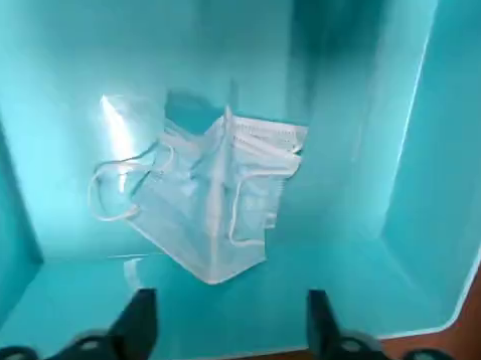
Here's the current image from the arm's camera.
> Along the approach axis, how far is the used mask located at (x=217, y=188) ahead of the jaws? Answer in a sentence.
The forward offset of the used mask located at (x=217, y=188) from the gripper's fingertips along the gripper's axis is 0.104 metres.
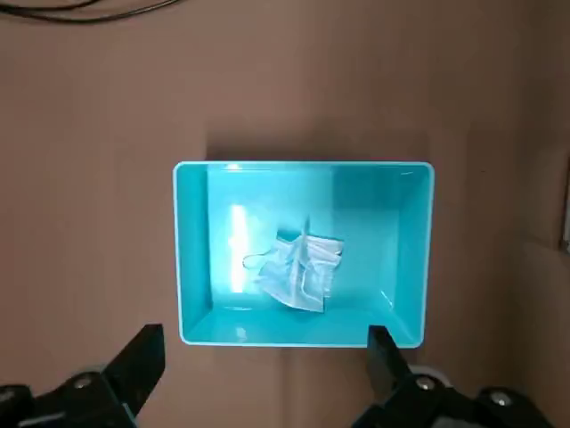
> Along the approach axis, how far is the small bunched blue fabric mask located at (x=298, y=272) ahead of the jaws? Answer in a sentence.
The forward offset of the small bunched blue fabric mask located at (x=298, y=272) from the gripper's fingertips along the gripper's axis is 0.327 metres.
